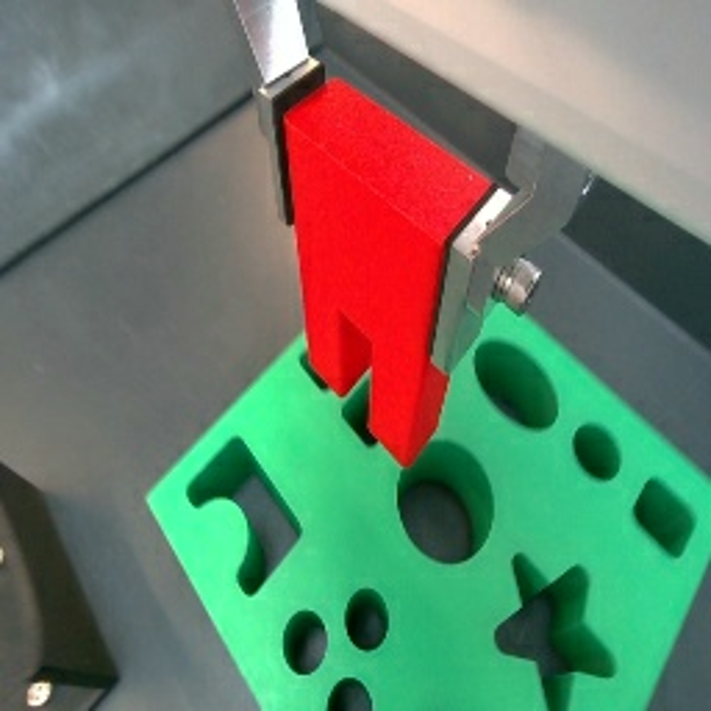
> Estimate how far from the lens the surface at (509,26) is. In cm, please.
6.9 cm.
> Compared with the surface at (348,476), is the surface at (654,240) closer to the camera? (yes/no)
No.
> What is the distance between the camera and the surface at (287,517) (cm)?
28.2 cm.
> camera to the surface at (373,565) longer than camera to the surface at (81,423)? (yes/no)
No.
> What's the camera's distance to the surface at (390,429) (cm)?
17.7 cm.
> Estimate the real-world distance between the surface at (373,565) and the surface at (509,26). In cm, please.
19.8 cm.
